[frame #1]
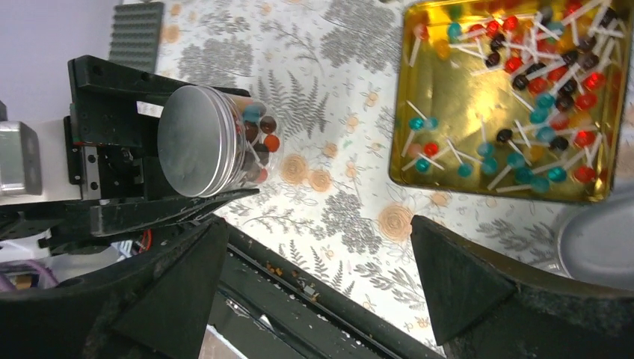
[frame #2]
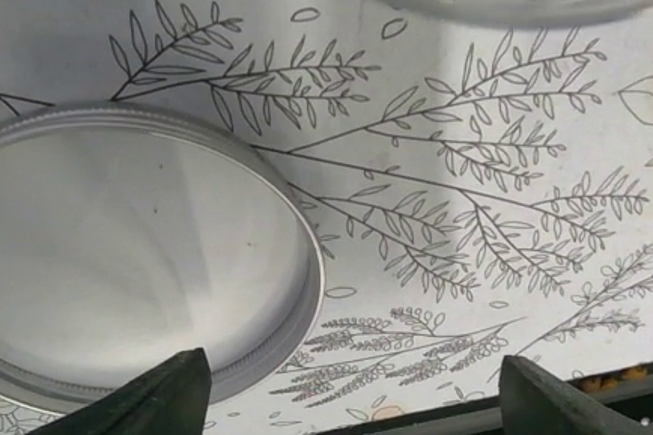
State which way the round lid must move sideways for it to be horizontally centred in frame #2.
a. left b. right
b
